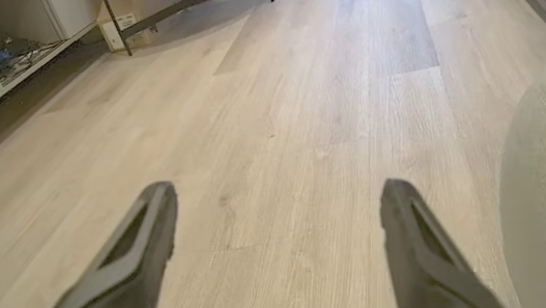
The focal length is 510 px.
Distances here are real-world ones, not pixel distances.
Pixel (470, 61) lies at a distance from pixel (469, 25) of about 0.26 meters.
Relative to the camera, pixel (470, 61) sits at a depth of 1.30 meters.
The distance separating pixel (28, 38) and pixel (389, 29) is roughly 1.60 meters.
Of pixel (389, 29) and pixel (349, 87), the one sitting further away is pixel (389, 29).
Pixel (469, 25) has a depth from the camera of 1.50 meters.
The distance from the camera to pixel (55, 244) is 1.19 meters.
